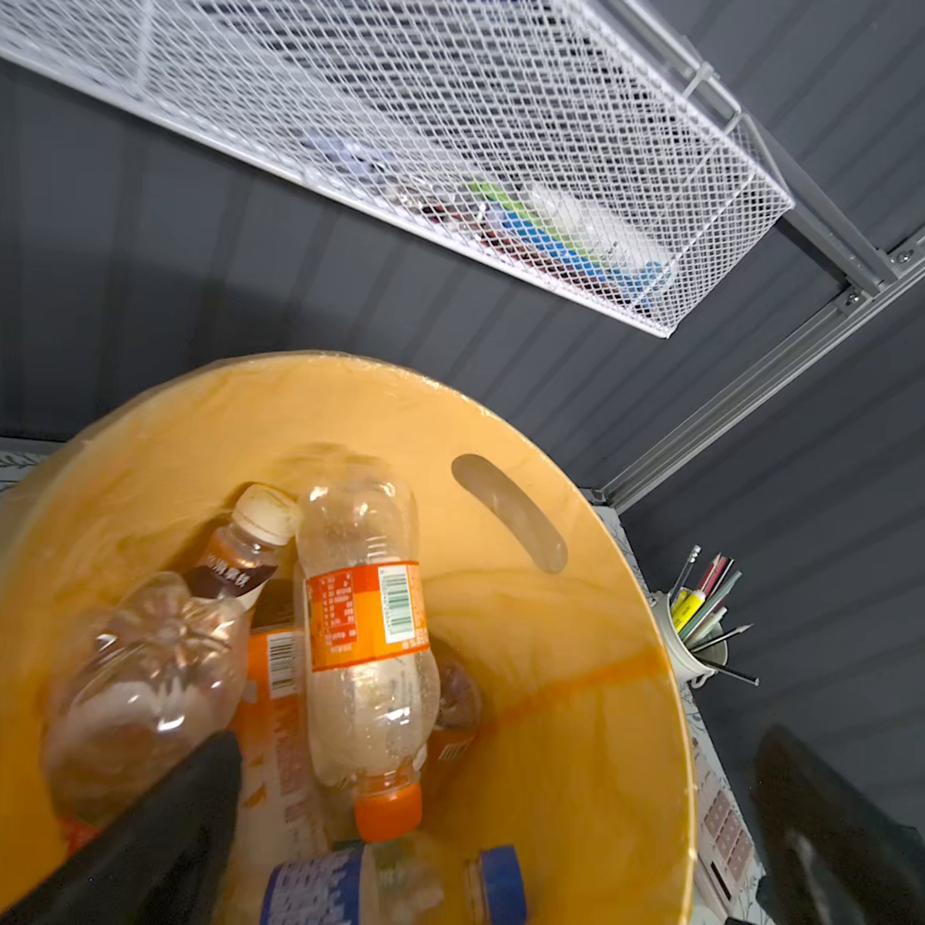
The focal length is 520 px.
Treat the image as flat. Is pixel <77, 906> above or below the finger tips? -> below
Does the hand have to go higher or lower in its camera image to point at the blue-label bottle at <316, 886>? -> down
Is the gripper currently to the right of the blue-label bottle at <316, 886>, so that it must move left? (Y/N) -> Y
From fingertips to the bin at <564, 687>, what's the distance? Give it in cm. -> 22.2
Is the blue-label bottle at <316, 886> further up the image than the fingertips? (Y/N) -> N
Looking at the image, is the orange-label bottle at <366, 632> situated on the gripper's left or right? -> left
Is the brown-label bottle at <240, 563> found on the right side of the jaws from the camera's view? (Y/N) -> N
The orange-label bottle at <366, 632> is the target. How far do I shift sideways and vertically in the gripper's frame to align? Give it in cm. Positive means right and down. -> -6.5, 10.8
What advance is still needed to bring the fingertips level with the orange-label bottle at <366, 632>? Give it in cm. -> 14.5
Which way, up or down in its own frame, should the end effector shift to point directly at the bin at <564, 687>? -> down
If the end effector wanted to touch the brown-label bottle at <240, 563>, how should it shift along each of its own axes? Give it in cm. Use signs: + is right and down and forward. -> -12.5, 7.0, 15.1
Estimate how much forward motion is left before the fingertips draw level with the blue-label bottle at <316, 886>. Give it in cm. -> 6.6
